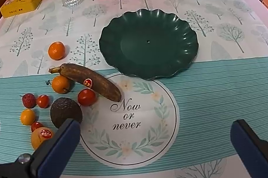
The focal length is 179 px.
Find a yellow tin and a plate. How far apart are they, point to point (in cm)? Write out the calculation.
Yellow tin: at (21, 3), depth ≈ 51.2 cm
Plate: at (149, 45), depth ≈ 43.7 cm
Gap across the image ≈ 53.5 cm
Depth gap = 51.2 - 43.7 = 7.5 cm
Total distance = √(gap across the image² + depth gap²) = √(53.5² + 7.5²) = 54.0 cm
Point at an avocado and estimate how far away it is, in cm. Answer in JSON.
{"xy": [65, 111], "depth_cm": 27.6}
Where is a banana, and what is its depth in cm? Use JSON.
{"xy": [90, 81], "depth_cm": 33.8}
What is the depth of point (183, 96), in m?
0.363
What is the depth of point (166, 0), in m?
0.591
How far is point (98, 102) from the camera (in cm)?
34.4
